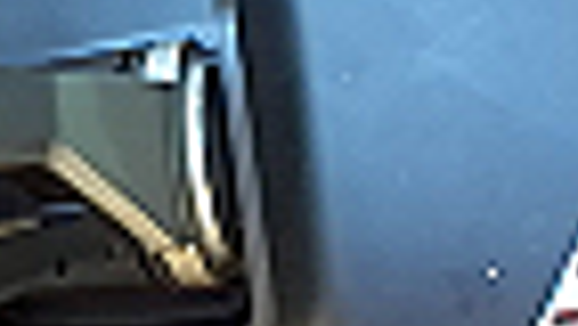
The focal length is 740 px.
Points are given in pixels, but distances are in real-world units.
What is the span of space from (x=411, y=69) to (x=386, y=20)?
0.093 ft

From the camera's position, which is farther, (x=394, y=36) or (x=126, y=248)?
(x=394, y=36)

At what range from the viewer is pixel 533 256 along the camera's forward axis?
1.236 feet

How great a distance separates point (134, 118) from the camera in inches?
11.91

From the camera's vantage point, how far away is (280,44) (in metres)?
0.395

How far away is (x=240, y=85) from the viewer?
1.223 feet

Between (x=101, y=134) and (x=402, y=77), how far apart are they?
173 millimetres

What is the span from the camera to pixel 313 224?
0.388 metres

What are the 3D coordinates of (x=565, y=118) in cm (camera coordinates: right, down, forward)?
(12.6, -2.2, 37.9)

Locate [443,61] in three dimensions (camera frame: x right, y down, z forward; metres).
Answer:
(0.075, -0.051, 0.389)

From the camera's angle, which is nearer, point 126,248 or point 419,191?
point 126,248

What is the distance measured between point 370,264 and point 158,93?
0.456 ft

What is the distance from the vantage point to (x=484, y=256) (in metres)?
0.380

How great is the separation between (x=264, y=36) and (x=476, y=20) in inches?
4.11

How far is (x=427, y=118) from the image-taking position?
387 mm

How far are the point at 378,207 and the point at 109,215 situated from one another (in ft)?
0.486

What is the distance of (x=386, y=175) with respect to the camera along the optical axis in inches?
15.22

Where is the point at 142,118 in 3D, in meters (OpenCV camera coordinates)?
(-0.062, -0.019, 0.309)

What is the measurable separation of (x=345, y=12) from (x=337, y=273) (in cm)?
13.4

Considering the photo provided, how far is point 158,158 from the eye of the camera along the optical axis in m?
0.321
